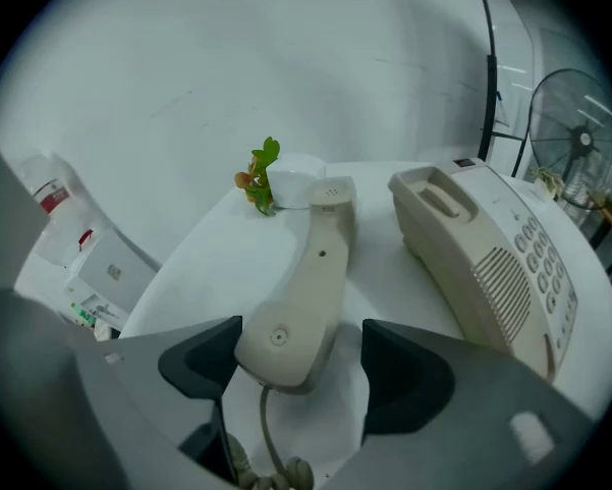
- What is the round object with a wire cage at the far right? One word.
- Fan
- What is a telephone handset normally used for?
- Talking and listening on calls
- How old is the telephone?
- The photo doesn't show how old the telephone is.
- Camera distance of pixel (283, 323)? Tell me briefly.
- The camera is 7.1 centimetres from pixel (283, 323).
